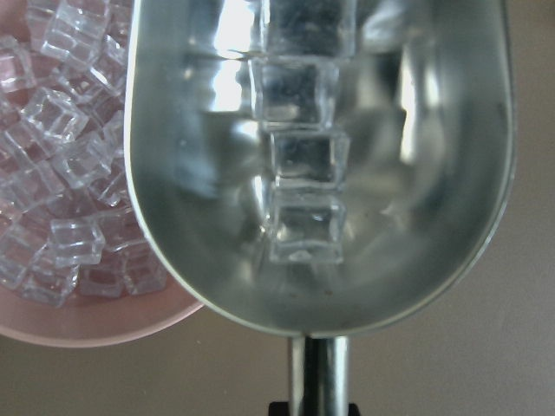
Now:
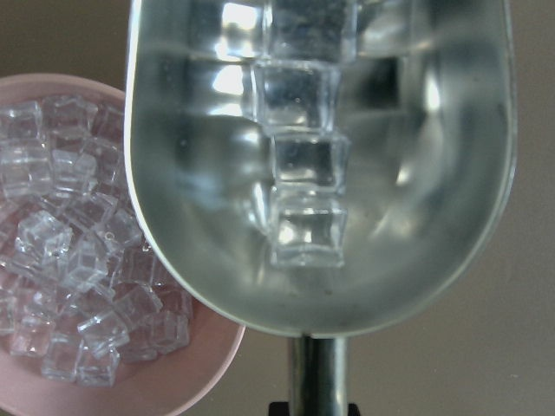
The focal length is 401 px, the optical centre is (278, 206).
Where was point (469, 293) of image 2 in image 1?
[458, 335]
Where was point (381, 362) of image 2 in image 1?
[352, 395]
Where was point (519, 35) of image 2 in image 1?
[540, 103]
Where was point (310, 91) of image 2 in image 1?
moved
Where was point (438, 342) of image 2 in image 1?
[417, 385]
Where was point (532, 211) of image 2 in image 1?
[530, 263]
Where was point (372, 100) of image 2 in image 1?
moved
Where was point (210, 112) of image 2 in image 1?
moved
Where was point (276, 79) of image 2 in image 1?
moved
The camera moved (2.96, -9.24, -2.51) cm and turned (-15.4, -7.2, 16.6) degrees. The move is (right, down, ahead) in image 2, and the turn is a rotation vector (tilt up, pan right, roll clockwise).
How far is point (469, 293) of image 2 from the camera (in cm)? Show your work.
In image 1: (458, 335)
Lens distortion: small
Corrected for the turn = (458, 335) rotated by (15.4, 7.2, -16.6) degrees = (531, 164)
Parallax in y = 164 - 293 = -129 px
Pixels from centre = 164 - 206 = -42 px
Depth = (focal length * move down - pixels from centre * move ahead) / parallax = (401 * (-9.24) - (-42) * (-2.51)) / (-129) = (-3705.24 - 105.42) / (-129) = -3810.66 / (-129) = 29.5 cm
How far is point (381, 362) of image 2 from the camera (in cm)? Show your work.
In image 1: (352, 395)
Lens distortion: small
Corrected for the turn = (352, 395) rotated by (15.4, 7.2, -16.6) degrees = (432, 247)
Parallax in y = 247 - 362 = -115 px
Pixels from centre = 247 - 206 = 41 px
Depth = (focal length * move down - pixels from centre * move ahead) / parallax = (401 * (-9.24) - 41 * (-2.51)) / (-115) = (-3705.24 - (-102.91)) / (-115) = -3602.33 / (-115) = 31.3 cm
